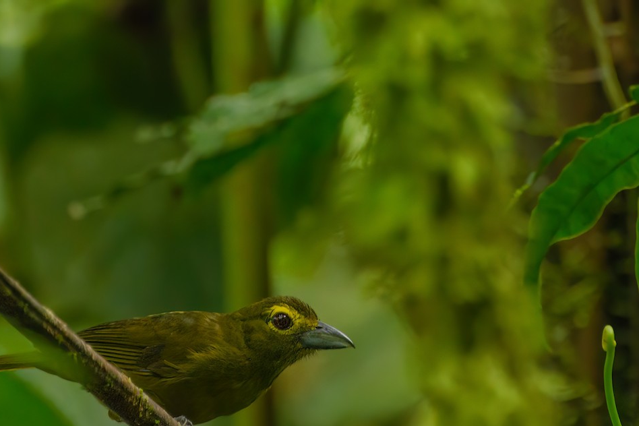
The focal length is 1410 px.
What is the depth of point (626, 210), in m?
0.654
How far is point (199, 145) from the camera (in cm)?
65.9
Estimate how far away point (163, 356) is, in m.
0.605
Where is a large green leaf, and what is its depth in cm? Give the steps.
Location: (247, 129)
Opposite edges: (94, 201), (344, 85)
Apparent size = sqrt((344 - 94)**2 + (201 - 85)**2) = 276 px
Physical size ~ 13.2 cm
Depth = focal length * physical size / apparent size = 1410 * 13.2 / 276 = 67.4 cm
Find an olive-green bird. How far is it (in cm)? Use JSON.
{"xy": [202, 352], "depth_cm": 60.6}
